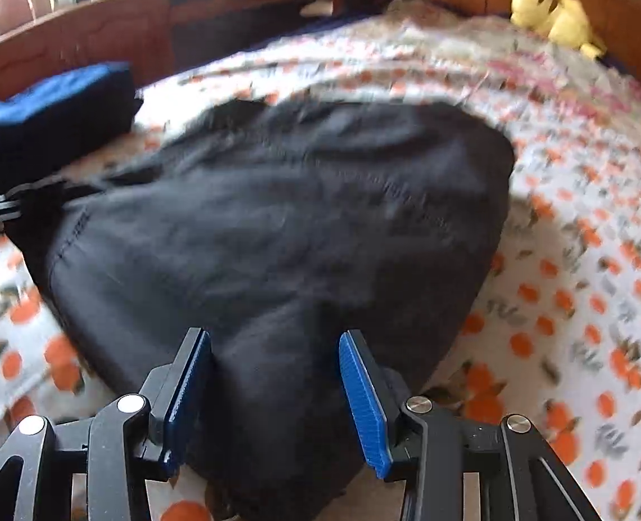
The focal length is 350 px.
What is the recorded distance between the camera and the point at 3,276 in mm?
177

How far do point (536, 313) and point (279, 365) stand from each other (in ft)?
0.567

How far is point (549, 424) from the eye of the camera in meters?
0.143

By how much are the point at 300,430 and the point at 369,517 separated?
0.226 ft

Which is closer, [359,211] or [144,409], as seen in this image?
[144,409]

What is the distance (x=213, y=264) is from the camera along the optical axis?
0.127 metres

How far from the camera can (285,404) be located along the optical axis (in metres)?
0.099

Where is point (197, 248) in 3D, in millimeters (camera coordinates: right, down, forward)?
(-48, -5, 131)

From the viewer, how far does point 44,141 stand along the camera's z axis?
0.249m

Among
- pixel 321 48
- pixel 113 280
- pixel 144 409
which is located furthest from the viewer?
pixel 321 48

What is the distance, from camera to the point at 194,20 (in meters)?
0.919

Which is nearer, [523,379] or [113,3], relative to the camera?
[523,379]

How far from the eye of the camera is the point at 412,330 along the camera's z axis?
0.424 feet

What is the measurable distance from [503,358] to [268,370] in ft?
0.451

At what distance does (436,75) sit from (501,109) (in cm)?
11.0

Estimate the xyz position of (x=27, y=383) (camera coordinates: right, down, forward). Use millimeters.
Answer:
(-164, 73, 138)

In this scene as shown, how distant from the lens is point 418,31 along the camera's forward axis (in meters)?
0.864

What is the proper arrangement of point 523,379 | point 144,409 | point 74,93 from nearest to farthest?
point 144,409 < point 523,379 < point 74,93

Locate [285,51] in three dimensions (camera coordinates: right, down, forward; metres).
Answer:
(-0.059, -0.410, 0.599)

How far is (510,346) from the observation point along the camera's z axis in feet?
0.575

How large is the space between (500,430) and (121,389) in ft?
0.402

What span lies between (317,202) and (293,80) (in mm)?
346

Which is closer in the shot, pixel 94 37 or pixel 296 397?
pixel 296 397
